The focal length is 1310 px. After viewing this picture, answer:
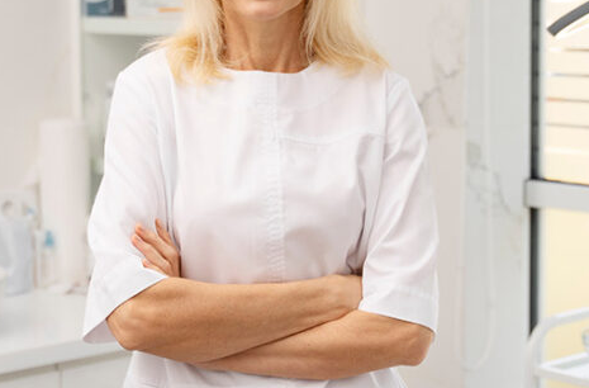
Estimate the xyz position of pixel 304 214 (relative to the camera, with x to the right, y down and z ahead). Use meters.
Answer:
(0.01, 0.02, 1.57)

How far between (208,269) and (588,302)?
4.77 ft

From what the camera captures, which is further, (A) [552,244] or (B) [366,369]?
(A) [552,244]

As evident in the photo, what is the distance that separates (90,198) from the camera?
302cm

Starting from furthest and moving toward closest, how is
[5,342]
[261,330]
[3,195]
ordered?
[3,195] → [5,342] → [261,330]

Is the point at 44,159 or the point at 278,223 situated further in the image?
the point at 44,159

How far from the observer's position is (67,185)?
9.60ft

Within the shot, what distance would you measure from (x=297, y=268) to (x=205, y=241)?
11 centimetres

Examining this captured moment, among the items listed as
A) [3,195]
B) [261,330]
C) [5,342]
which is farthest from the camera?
[3,195]

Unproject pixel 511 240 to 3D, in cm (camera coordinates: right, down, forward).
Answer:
(46, 10, 283)

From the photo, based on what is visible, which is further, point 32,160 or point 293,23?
point 32,160

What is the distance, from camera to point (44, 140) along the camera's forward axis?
293 centimetres

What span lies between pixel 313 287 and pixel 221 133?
0.71 feet

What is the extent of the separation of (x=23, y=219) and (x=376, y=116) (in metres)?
1.52

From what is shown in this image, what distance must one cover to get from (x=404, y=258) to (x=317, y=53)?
291mm

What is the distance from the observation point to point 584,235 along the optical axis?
9.22ft

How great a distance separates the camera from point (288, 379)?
1.54 meters

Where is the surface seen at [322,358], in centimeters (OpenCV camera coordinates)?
(3, 19, 152)

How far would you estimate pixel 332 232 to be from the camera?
158 cm

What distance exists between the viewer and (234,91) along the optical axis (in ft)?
5.27

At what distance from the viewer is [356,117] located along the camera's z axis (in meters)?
1.62

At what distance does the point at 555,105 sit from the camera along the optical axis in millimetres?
2827

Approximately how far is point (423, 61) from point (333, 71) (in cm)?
113
